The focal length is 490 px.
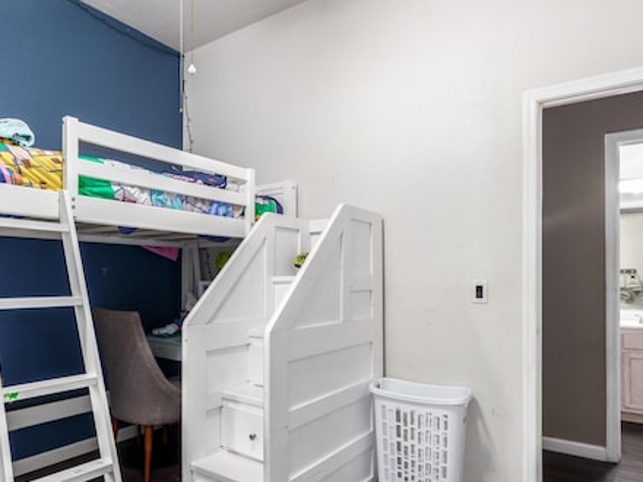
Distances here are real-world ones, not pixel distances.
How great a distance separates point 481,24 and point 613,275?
186cm

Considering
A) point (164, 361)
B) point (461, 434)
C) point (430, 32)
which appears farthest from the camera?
point (164, 361)

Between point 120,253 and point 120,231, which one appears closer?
point 120,231

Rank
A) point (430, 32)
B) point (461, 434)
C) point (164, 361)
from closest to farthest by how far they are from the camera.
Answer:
point (461, 434) → point (430, 32) → point (164, 361)

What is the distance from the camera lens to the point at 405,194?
9.20 feet

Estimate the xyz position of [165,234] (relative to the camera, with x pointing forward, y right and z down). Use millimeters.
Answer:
(2756, -905, -37)

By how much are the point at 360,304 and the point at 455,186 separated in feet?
2.59

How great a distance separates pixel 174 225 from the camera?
2221 millimetres

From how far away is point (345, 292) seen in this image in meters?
2.47

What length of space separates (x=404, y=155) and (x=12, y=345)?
8.02ft

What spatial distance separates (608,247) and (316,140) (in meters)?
2.02

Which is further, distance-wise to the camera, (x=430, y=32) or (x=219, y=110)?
(x=219, y=110)

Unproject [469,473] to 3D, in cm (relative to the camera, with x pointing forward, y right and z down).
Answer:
(255, 74, 119)

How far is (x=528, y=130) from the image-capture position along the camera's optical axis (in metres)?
2.48

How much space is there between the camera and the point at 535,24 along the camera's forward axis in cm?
251

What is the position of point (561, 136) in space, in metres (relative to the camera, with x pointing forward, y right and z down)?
(3.62, 1.63, -0.71)

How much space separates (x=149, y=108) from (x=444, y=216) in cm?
221

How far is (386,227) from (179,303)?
1.71 metres

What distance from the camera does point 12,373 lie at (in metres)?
2.55

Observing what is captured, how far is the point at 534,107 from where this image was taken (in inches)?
97.6

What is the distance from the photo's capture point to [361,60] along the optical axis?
3.00 meters

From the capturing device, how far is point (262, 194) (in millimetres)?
3288

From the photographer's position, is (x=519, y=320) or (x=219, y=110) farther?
(x=219, y=110)
